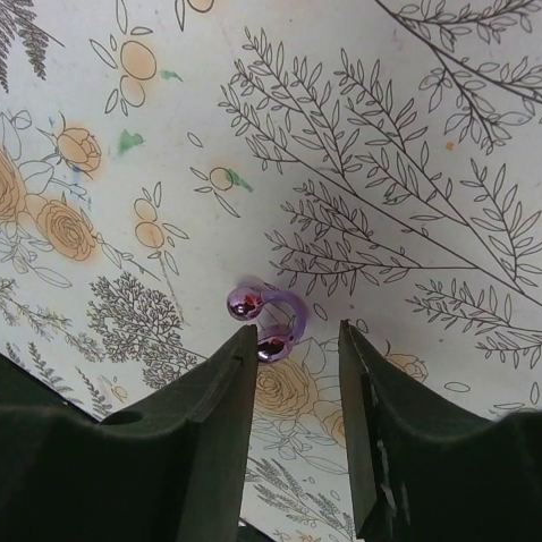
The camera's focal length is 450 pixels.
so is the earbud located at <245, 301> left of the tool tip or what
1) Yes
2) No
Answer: 1
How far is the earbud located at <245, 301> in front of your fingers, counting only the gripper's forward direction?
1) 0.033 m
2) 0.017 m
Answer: 2
